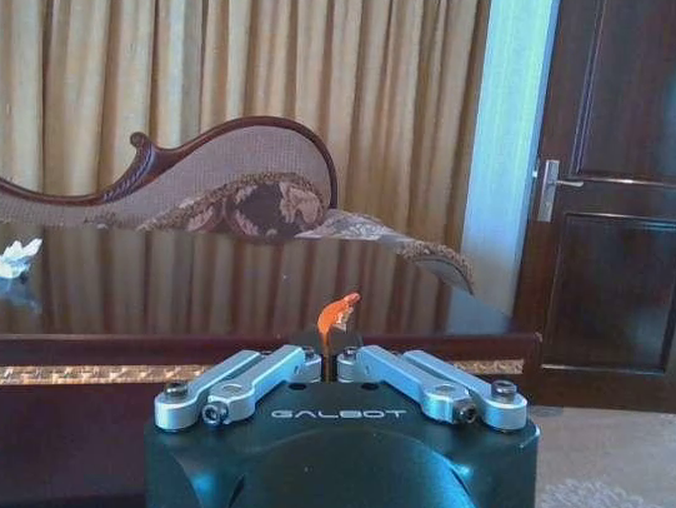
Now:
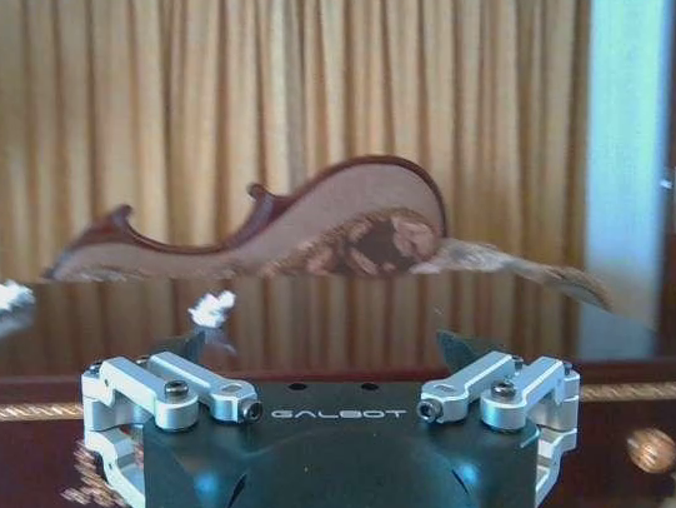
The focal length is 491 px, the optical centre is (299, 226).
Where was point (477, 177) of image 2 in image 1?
[372, 151]
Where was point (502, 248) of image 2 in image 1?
[387, 223]
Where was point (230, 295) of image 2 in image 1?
[37, 244]
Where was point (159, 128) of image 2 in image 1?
[34, 59]
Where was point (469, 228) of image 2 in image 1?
[358, 200]
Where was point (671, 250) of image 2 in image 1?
[531, 235]
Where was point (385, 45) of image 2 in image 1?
[293, 4]
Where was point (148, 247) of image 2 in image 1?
[7, 191]
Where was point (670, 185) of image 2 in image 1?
[537, 176]
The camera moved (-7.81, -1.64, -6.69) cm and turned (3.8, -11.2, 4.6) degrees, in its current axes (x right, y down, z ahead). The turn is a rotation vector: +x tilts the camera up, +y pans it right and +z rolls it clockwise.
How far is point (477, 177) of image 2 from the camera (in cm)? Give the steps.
Same point in image 1: (372, 151)
Lens distortion: small
Corrected for the turn = (372, 151) rotated by (-3.8, 11.2, -4.6) degrees = (468, 171)
Shift in x = 468 - 477 = -9 px, too small to triangulate
Estimated depth: about 269.1 cm
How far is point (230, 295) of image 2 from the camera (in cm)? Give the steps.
Same point in image 1: (37, 244)
Lens distortion: small
Corrected for the turn = (37, 244) rotated by (-3.8, 11.2, -4.6) degrees = (152, 290)
Shift in x = 152 - 230 = -78 px
Pixels from centre = 152 - 299 = -147 px
Depth = (focal length * move right - pixels from centre * move ahead) / shift = (491 * (-7.81) - (-147) * (-6.69)) / (-78) = (-3834.71 - 983.43) / (-78) = -4818.14 / (-78) = 61.8 cm
